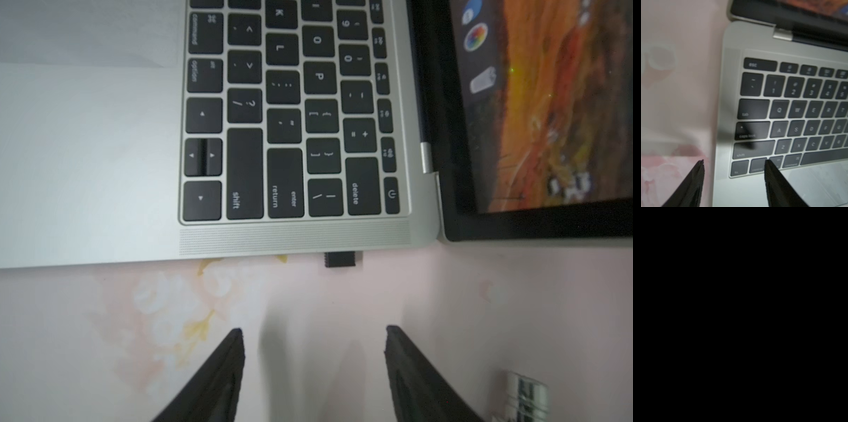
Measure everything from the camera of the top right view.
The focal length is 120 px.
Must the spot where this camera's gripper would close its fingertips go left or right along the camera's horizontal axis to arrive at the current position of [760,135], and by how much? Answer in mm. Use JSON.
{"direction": "right", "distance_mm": 22}

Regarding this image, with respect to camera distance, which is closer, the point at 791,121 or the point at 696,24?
the point at 696,24

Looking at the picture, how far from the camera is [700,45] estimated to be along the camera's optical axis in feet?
0.23

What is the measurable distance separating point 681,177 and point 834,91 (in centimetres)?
15.3

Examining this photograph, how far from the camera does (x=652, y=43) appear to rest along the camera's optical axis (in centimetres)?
6.3

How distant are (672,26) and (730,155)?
9.3 centimetres

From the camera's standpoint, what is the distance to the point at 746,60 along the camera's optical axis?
0.244 ft

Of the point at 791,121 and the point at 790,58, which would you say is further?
the point at 791,121

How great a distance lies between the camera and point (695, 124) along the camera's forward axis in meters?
0.09

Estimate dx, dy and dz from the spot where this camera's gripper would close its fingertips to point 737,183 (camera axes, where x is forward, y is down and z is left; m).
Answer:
(0.015, 0.022, -0.002)

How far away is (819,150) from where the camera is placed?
134mm

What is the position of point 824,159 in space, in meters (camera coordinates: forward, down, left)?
(0.142, 0.059, -0.091)

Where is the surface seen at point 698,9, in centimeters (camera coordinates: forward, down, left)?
(6.4, -5.1, 2.7)

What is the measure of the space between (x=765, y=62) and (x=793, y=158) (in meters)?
0.10

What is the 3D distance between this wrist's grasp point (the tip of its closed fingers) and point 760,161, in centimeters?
2.8

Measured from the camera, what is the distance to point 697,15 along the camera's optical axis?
0.06m

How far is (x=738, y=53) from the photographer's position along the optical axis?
0.07 metres

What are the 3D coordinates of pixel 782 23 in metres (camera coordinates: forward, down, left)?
(0.074, -0.047, -0.023)

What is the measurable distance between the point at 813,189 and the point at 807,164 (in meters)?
0.05

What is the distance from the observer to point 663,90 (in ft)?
0.24

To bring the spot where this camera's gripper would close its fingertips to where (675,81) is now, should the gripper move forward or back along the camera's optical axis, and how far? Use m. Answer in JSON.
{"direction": "back", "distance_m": 0.023}

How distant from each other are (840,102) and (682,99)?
0.14m

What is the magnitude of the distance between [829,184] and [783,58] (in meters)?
0.18

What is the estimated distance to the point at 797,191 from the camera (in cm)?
15.0

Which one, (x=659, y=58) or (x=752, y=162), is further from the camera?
(x=752, y=162)
